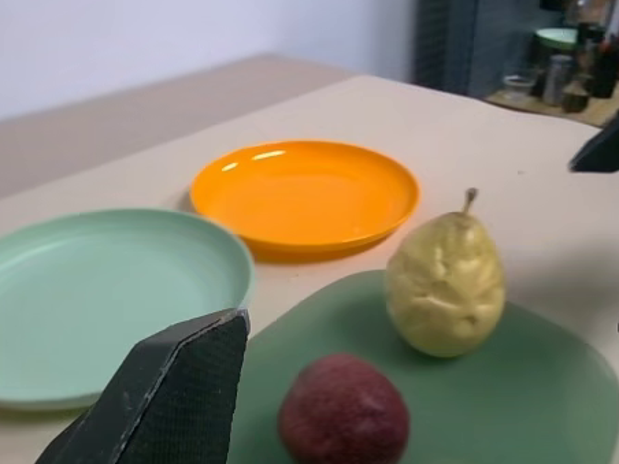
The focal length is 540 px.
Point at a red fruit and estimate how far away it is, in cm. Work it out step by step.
Position in the image: (344, 418)
Opposite edges: (289, 388), (402, 456)
Span in pixels = sqrt((402 - 289)**2 + (456 - 388)**2) = 132 px
Actual span ~ 5.7 cm
Distance from the camera = focal length * actual span / span in pixels = 540 * 5.7 / 132 = 23.3 cm
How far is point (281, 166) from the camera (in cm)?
52.7
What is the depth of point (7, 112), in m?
0.60
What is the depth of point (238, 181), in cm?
49.5
